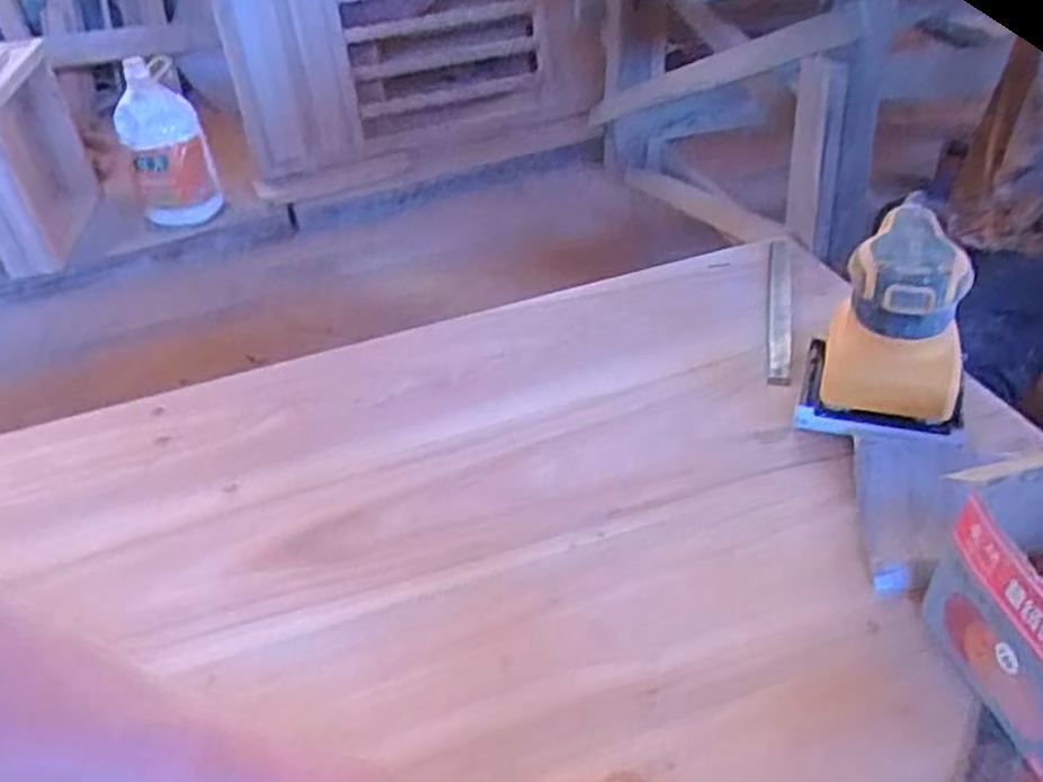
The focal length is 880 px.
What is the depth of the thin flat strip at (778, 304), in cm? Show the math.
Edges: (780, 239), (779, 385)
Actual size ≈ 12.7 cm
Size in the image = sqrt((780 - 779)^2 + (385 - 239)^2) = 146 px
Distance = focal length * actual size / size in the image = 880 * 12.7 / 146 = 76.5 cm
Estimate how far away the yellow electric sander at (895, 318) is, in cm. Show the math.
Edges: (908, 201), (908, 434)
Actual size ≈ 16.7 cm
Size in the image = 434 - 201 = 233 px
Distance = focal length * actual size / size in the image = 880 * 16.7 / 233 = 63.1 cm
